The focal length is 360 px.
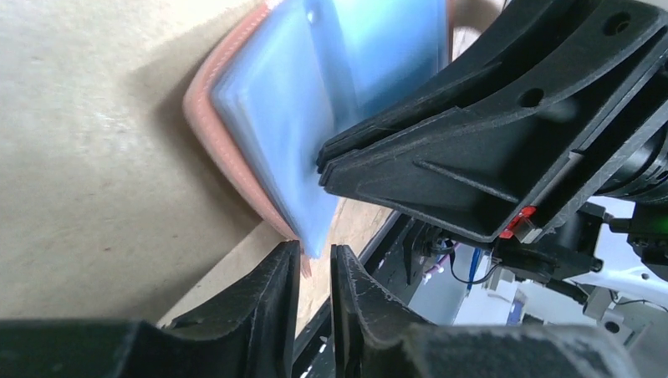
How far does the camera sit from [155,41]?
10.0 centimetres

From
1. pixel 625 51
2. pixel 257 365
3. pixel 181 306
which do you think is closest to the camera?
pixel 257 365

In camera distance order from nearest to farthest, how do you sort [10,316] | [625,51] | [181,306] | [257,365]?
1. [257,365]
2. [10,316]
3. [625,51]
4. [181,306]

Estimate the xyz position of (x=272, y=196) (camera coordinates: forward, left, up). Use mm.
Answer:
(135, 23, -3)

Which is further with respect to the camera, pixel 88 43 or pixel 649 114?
pixel 649 114

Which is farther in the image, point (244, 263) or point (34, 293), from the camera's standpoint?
point (244, 263)

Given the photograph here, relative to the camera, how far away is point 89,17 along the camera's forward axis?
0.279 ft

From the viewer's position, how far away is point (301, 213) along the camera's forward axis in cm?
14.9

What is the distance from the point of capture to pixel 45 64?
80mm

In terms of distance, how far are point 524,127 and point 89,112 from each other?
0.459ft

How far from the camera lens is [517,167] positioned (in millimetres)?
142

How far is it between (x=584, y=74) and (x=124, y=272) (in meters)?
0.158

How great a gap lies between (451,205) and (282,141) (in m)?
0.078

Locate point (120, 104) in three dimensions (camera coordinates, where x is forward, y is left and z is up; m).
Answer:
(0.097, 0.058, 0.023)

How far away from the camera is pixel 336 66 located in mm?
153

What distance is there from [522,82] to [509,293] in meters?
3.116

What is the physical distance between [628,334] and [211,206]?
0.864 meters

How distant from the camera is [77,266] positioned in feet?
0.322

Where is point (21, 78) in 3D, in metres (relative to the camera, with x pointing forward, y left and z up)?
(0.078, 0.068, 0.024)

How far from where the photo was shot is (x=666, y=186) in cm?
17.5

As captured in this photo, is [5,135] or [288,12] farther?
[288,12]

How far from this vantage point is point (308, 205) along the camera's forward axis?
15.5 cm

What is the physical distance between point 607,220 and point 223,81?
0.378 metres
